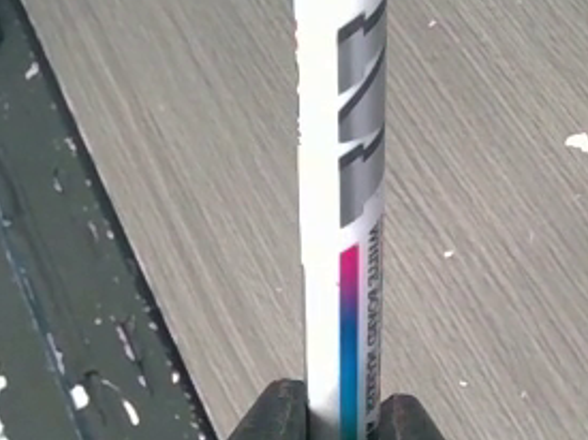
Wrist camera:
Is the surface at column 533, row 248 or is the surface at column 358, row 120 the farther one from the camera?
The surface at column 533, row 248
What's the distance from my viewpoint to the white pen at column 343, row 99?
About 9.5 cm
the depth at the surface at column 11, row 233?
About 48.8 cm
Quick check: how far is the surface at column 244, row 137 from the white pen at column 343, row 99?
About 32.5 cm
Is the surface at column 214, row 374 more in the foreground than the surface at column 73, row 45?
Yes
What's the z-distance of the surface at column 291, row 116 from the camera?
About 40.5 cm
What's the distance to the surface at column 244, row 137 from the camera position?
About 41.8 cm
